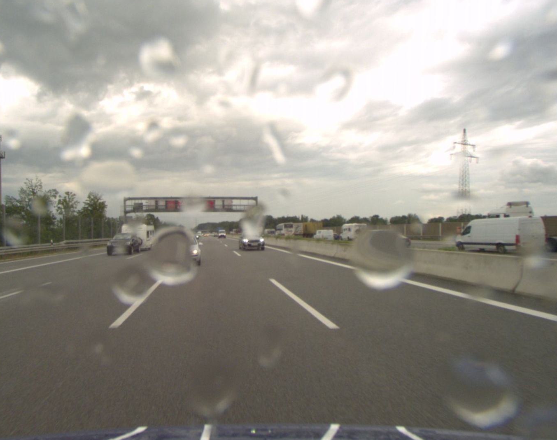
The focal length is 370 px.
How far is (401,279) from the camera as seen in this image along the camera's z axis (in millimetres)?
12735

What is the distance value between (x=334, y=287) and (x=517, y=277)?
4.04m

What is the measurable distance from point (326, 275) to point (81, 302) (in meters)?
8.47

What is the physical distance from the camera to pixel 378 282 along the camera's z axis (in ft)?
38.8

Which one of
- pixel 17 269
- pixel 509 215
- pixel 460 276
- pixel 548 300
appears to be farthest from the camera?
pixel 509 215

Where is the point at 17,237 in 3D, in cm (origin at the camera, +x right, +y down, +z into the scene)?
(-3800, 242, 4825)

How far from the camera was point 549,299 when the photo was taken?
8525 millimetres

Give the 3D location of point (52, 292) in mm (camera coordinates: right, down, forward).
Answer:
(-6638, 2109, 9827)

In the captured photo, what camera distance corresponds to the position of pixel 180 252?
1641cm

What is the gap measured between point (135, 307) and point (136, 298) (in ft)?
4.38

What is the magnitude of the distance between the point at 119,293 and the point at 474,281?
9.34 m

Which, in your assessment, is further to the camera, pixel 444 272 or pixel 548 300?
pixel 444 272

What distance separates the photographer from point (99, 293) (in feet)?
31.9

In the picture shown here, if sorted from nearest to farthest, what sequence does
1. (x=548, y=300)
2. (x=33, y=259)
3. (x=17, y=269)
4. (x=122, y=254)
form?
1. (x=548, y=300)
2. (x=17, y=269)
3. (x=33, y=259)
4. (x=122, y=254)

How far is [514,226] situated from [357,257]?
16.6 metres

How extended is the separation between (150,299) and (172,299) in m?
0.62

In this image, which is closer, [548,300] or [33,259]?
[548,300]

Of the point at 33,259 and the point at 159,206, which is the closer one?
the point at 33,259

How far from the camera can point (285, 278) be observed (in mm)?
13044

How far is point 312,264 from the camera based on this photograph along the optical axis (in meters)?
18.2

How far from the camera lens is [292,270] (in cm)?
1523

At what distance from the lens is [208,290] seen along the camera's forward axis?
10341 mm

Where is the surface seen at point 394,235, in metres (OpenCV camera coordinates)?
(8.59, 1.31, 31.59)
